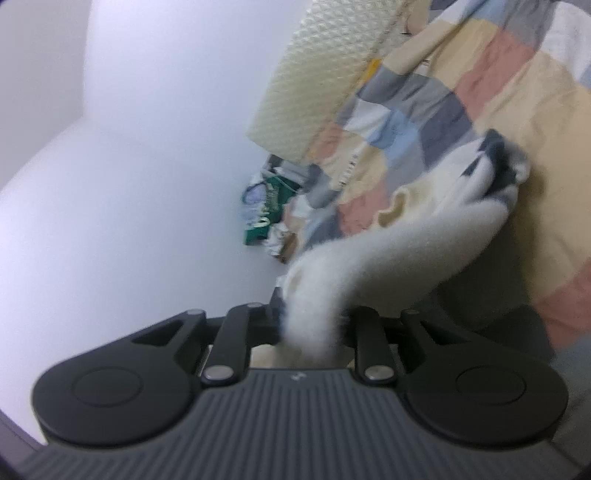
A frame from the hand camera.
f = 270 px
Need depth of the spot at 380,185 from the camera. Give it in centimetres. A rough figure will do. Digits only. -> 80
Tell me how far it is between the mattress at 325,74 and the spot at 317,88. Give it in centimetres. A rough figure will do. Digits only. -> 9
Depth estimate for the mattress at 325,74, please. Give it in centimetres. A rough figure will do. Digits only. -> 118
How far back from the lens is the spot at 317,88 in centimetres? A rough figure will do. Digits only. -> 124
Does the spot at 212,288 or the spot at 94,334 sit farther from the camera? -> spot at 212,288
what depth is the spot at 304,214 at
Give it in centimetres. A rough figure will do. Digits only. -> 130
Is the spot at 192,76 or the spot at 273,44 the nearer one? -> spot at 273,44
